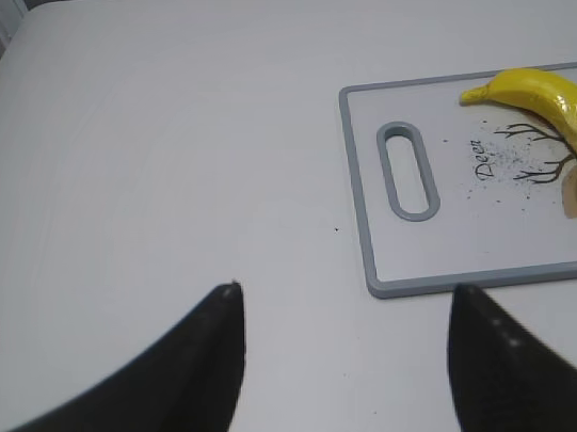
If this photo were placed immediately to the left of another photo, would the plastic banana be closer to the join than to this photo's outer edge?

yes

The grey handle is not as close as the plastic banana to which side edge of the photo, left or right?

right

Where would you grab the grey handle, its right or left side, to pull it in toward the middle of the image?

left

